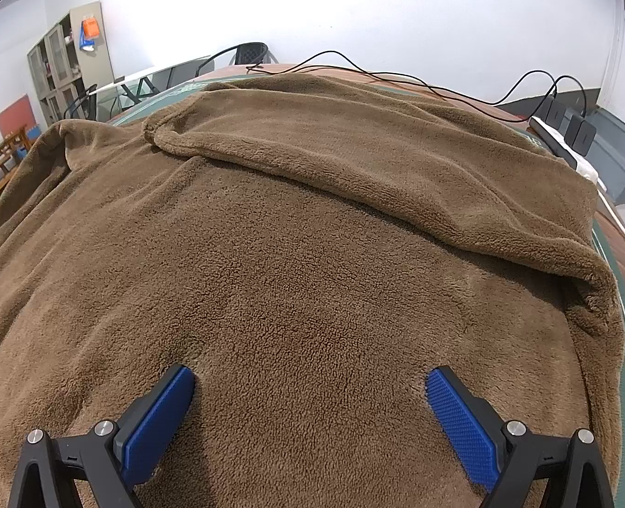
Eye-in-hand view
I want to know how far pixel (470, 130) is from the camera. In centimetres, please.

26.2

How far would I have to move to get from pixel (363, 227) to pixel (193, 342) in a straight line? In centimetres, please.

10.5

Estimate depth: pixel (459, 94). In centimetres, please.

50.5

